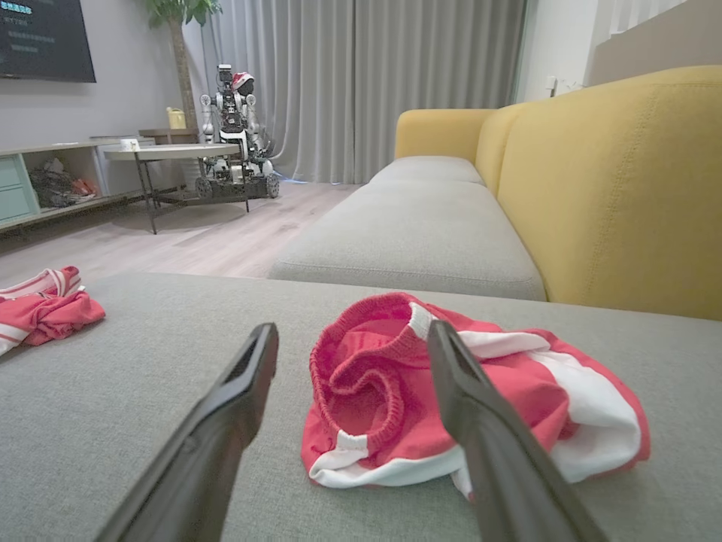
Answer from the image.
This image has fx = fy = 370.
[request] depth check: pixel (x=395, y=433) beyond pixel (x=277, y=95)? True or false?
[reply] false
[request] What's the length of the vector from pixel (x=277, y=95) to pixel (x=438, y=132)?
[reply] 6.4 feet
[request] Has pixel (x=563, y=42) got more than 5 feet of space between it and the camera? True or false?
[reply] true
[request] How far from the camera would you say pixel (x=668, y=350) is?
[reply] 1.3 feet
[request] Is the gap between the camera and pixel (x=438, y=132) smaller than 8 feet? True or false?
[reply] false
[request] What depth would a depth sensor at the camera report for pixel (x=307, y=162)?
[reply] 13.6 feet
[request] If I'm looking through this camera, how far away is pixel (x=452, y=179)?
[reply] 5.8 feet
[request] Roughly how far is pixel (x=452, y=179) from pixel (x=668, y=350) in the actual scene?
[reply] 4.8 feet
